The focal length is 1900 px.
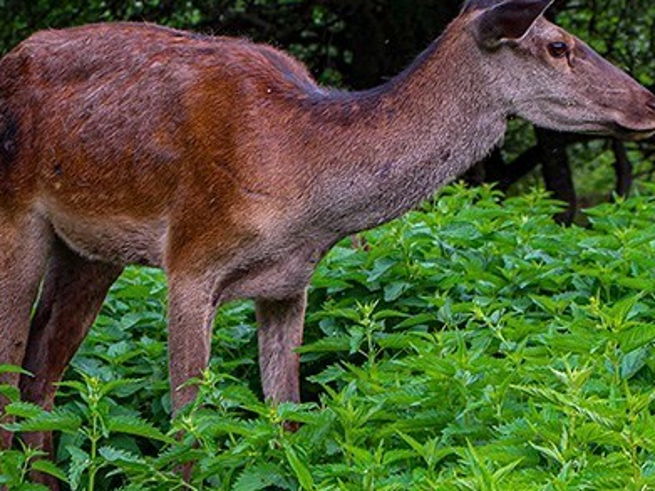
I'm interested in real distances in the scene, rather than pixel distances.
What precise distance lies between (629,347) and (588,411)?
98 centimetres

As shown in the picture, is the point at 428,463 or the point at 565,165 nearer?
the point at 428,463

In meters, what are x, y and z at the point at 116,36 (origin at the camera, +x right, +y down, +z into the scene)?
(-0.80, -0.80, 7.18)

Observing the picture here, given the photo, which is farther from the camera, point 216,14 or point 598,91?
point 216,14

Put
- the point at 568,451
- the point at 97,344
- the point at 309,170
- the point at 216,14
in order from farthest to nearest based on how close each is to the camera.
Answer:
the point at 216,14 > the point at 97,344 > the point at 309,170 > the point at 568,451

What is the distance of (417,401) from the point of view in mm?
6202

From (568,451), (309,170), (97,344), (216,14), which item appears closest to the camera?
(568,451)

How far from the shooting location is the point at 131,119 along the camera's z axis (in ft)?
22.7

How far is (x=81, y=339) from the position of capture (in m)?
7.35

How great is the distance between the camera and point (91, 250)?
23.1 ft

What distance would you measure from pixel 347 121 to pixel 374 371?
0.88 meters

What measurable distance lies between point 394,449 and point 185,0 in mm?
9564

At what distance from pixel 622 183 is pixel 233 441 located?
424 inches

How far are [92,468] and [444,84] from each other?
1.88m

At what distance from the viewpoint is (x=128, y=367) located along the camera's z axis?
773cm

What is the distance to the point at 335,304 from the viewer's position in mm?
8029

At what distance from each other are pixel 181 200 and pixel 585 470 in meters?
1.99

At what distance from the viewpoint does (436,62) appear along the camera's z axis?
6.69 m

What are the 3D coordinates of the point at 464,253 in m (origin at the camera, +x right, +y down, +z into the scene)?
(0.60, 0.04, 8.36)

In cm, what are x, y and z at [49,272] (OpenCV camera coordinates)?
(-108, 11, 738)

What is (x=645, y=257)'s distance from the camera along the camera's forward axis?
8.07 meters

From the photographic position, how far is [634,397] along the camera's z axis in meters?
5.78
